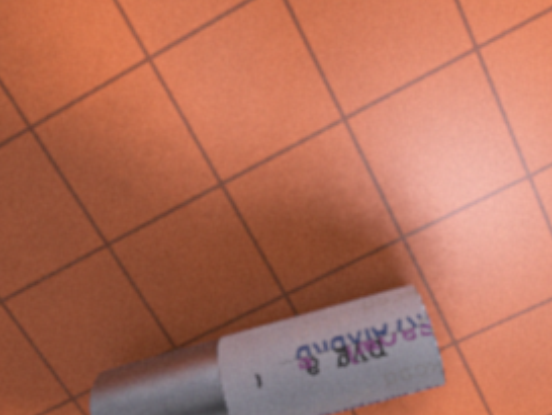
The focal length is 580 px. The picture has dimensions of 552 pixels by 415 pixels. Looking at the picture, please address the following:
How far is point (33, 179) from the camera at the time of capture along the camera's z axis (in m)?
0.121

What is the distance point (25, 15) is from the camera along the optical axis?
0.112 m

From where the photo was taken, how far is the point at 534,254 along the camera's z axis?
0.407ft

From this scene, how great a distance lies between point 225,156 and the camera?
119 mm

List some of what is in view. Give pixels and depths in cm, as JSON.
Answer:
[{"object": "battery", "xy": [265, 379], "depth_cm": 11.1}]

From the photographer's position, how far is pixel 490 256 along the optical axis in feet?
0.408

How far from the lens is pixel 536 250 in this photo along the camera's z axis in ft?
0.406

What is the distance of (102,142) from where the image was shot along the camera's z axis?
0.390 feet
